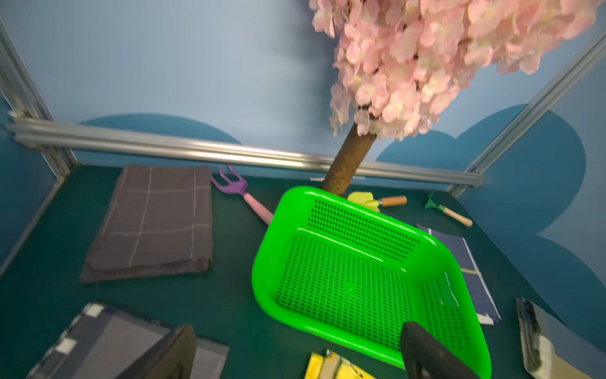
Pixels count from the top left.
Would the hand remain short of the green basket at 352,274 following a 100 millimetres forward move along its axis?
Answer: yes
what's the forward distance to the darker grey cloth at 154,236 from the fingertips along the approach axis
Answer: 225 millimetres
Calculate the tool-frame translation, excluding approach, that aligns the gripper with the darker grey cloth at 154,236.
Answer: 245 millimetres to the left and 131 millimetres down
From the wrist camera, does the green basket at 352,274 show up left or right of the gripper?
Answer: right
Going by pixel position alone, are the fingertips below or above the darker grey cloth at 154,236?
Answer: below
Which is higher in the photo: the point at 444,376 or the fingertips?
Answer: the fingertips
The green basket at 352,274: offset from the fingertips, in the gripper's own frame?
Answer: 106 millimetres to the right, 243 millimetres down and 253 millimetres forward
